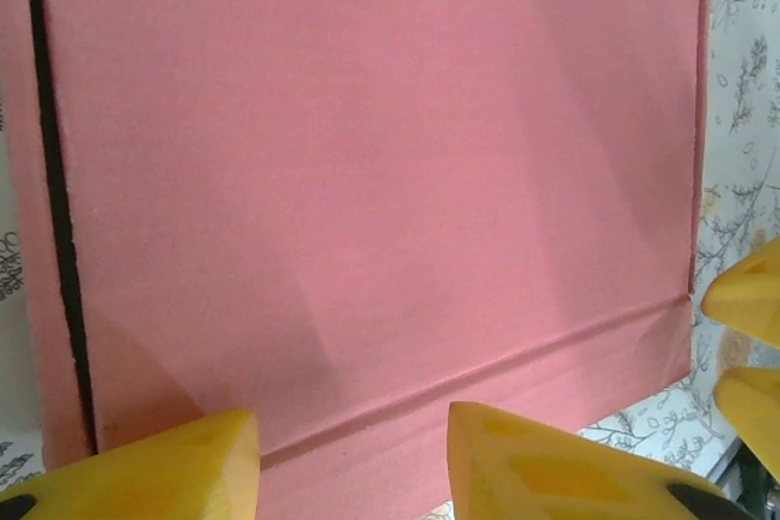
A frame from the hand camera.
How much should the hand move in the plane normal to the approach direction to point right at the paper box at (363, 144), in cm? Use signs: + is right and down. 0.3, -3.8
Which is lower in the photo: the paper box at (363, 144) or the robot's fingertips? the robot's fingertips
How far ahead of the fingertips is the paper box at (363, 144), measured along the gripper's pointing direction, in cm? 4.0
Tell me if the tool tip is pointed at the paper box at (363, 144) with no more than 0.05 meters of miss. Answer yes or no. yes
